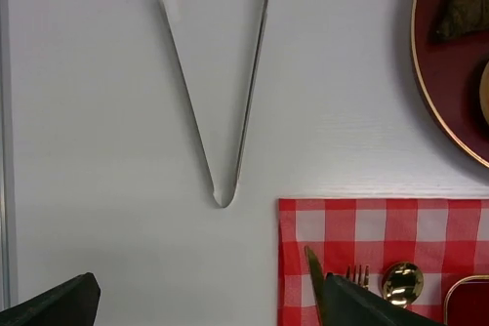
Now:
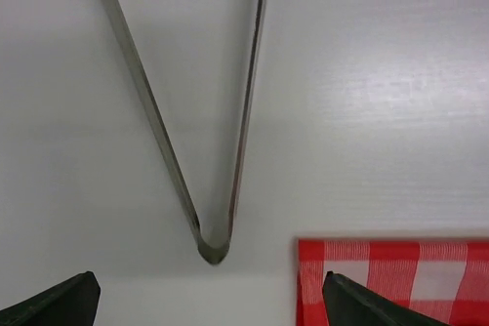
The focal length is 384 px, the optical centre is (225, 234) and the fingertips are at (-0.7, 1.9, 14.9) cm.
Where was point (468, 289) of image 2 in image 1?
[391, 231]
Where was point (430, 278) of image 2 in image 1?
[365, 223]
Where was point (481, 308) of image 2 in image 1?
[402, 247]
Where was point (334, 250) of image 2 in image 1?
[302, 204]
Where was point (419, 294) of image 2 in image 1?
[360, 236]
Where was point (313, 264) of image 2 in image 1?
[289, 213]
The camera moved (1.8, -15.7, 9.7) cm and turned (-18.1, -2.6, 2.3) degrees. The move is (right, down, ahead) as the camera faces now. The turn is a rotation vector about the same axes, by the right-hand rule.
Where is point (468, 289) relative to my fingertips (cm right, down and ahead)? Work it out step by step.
Match in image 1: (391, 231)
Lens distortion: small
Corrected for the turn = (391, 231) rotated by (18.1, 2.6, -2.3) degrees = (420, 96)
Parallax in y = 96 - 289 = -193 px
Pixels from centre = 96 - 234 = -138 px
Depth = (focal length × move down - pixels from centre × move ahead) / parallax = (384 × (-15.7) - (-138) × 9.7) / (-193) = (-6028.8 - (-1338.6)) / (-193) = -4690.2 / (-193) = 24.3 cm
Right of the camera ≈ 15.6 cm
Down from the camera ≈ 3.5 cm
From the fingertips = (right, down, depth) - fingertips = (15.6, 3.5, 24.3) - (-0.7, 1.9, 14.9) = (16.3, 1.6, 9.4) cm
Is that point where the fingertips would close? no
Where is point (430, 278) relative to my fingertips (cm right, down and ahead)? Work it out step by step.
Match in image 1: (365, 223)
Lens distortion: small
Corrected for the turn = (365, 223) rotated by (18.1, 2.6, -2.3) degrees = (392, 88)
Parallax in y = 88 - 278 = -190 px
Pixels from centre = 88 - 234 = -146 px
Depth = (focal length × move down - pixels from centre × move ahead) / parallax = (384 × (-15.7) - (-146) × 9.7) / (-190) = (-6028.8 - (-1416.2)) / (-190) = -4612.6 / (-190) = 24.3 cm
Right of the camera ≈ 13.2 cm
Down from the camera ≈ 2.8 cm
From the fingertips = (right, down, depth) - fingertips = (13.2, 2.8, 24.3) - (-0.7, 1.9, 14.9) = (13.9, 0.9, 9.4) cm
Is that point where the fingertips would close? no
